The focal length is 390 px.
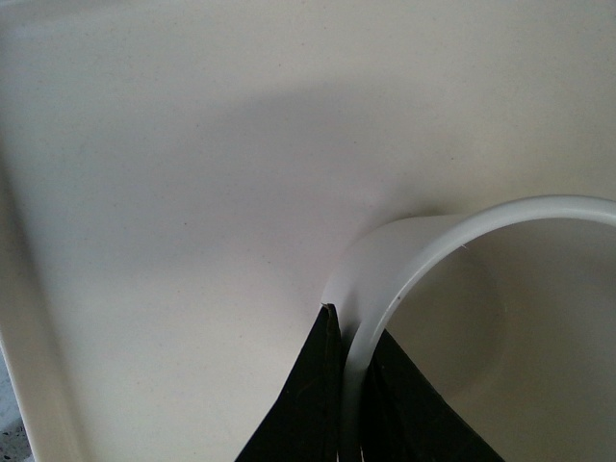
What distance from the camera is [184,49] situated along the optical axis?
0.156 m

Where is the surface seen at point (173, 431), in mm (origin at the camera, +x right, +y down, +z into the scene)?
(-54, 79, 154)

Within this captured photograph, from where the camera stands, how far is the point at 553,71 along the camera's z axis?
0.546 feet

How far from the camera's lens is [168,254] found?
0.510 ft

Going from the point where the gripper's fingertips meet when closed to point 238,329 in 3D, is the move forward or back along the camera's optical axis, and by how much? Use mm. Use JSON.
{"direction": "forward", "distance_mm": 55}

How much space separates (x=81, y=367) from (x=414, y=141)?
16.4cm

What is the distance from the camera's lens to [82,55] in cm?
15.4

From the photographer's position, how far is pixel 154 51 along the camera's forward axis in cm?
15.6

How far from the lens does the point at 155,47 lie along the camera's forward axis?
0.156 meters

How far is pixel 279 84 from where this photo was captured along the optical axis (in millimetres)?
159

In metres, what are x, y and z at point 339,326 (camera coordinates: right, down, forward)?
(0.007, 0.021, 0.088)

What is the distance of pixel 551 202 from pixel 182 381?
5.64 inches

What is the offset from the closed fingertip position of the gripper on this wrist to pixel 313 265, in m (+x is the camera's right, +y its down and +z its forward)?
(-0.006, -0.010, 0.057)

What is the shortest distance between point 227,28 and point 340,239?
9.9cm

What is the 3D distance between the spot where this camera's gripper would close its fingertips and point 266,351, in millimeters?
66

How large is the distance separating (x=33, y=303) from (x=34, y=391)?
34 millimetres

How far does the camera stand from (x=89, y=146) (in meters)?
0.154

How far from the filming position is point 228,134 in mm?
157

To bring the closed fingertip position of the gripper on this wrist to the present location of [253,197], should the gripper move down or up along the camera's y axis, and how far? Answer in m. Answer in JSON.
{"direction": "up", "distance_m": 0.037}

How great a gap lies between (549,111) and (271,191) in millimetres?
126

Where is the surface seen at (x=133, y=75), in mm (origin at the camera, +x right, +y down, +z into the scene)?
(-71, -66, 155)

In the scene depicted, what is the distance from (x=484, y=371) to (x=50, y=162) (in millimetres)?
196
